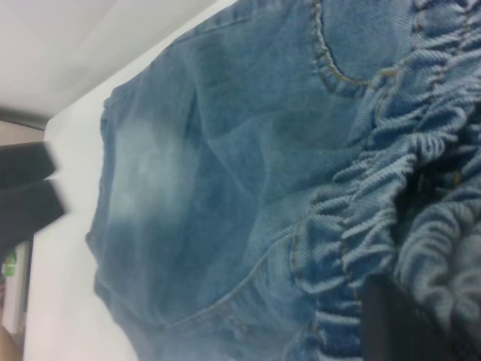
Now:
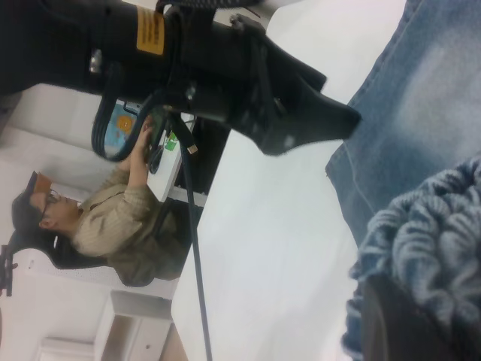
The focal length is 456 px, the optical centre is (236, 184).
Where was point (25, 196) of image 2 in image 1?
out of view
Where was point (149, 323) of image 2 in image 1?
out of view
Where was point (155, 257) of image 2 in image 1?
out of view
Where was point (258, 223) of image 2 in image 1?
[62, 326]
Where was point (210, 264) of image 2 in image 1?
out of view
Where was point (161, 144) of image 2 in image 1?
[2, 270]
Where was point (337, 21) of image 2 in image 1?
[88, 124]
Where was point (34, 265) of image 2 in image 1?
out of view
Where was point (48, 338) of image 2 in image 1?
out of view
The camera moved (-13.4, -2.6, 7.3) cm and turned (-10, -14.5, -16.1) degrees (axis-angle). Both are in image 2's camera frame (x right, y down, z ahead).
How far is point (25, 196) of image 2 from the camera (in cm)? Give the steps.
Match in image 1: out of view, so can't triangulate
Estimated depth ≈ 209.0 cm
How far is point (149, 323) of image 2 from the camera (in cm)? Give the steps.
Match in image 1: out of view, so can't triangulate
Estimated depth ≈ 305.5 cm
